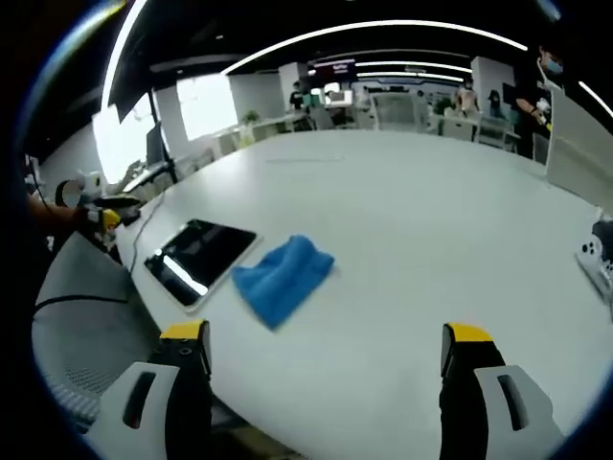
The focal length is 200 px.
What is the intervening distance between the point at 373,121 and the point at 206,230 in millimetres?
2763

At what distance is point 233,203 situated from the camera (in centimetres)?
43.2

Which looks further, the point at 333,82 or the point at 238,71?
the point at 238,71

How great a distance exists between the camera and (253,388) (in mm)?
131

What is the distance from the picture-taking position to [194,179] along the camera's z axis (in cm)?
73.6

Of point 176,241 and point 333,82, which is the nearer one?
point 176,241

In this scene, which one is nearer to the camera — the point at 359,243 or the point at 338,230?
the point at 359,243

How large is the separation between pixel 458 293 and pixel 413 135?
91.3cm

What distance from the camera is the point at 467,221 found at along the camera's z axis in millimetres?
265

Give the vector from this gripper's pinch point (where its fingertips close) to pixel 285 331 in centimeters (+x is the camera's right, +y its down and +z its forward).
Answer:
(-4.2, 3.8, 5.0)

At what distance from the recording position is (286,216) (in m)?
0.348

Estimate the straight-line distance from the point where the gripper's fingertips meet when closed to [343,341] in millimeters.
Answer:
54

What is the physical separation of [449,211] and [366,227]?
160 millimetres

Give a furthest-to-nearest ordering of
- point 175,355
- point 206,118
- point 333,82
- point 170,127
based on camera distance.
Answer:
point 206,118 → point 170,127 → point 333,82 → point 175,355

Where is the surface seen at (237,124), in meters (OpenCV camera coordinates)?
(-2.263, -3.111, 4.745)

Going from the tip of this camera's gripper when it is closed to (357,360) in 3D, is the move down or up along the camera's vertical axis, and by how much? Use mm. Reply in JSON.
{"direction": "down", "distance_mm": 51}

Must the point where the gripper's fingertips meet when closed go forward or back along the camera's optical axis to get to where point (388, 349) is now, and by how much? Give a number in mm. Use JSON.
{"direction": "forward", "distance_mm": 21}

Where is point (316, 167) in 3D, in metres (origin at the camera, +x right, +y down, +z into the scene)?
(-0.003, -0.190, 0.546)

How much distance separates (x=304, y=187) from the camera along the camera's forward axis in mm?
441

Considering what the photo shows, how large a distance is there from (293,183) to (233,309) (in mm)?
338

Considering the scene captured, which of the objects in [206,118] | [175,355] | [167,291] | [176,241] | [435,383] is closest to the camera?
[175,355]

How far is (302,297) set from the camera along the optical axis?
0.205 m

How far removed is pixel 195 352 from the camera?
6.7 cm

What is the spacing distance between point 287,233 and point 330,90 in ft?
10.622

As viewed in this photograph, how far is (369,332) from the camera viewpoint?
0.165 metres

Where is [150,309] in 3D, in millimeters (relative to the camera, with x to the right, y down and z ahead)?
(-245, 109, 207)

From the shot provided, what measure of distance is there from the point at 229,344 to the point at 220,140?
16.309 ft
